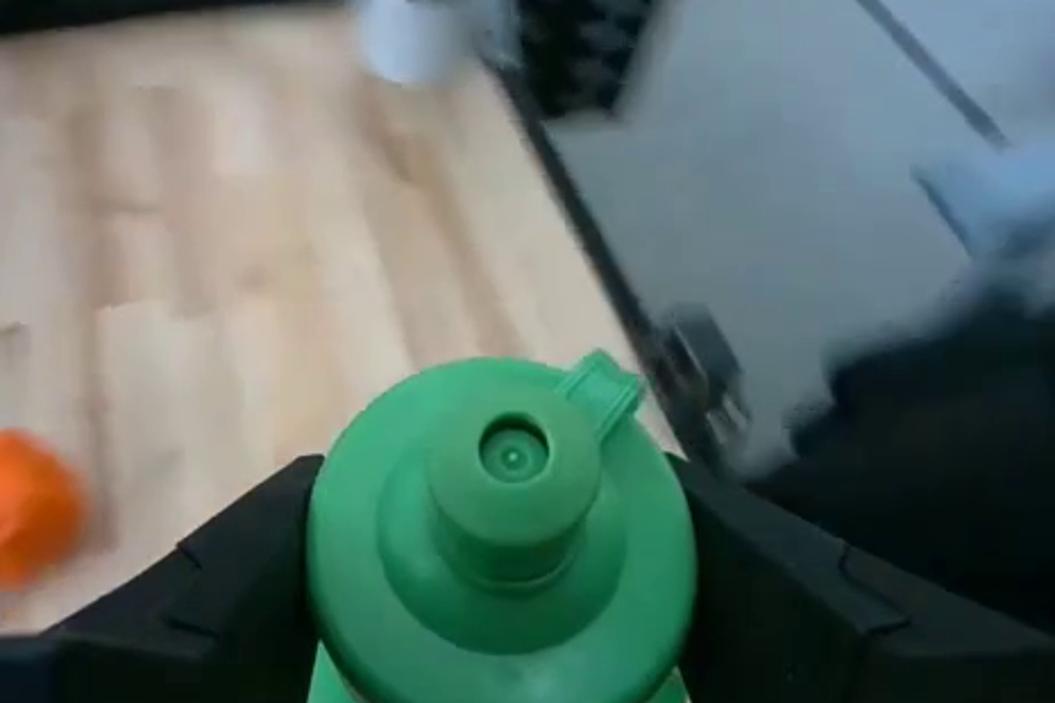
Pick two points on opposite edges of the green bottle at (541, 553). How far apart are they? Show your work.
Physical size ~ 4.4 cm
Edge pixels: (309, 553), (693, 553)
Size in pixels = 693 - 309 = 384 px
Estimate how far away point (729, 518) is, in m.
0.082
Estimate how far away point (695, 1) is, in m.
2.112
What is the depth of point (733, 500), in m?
0.088
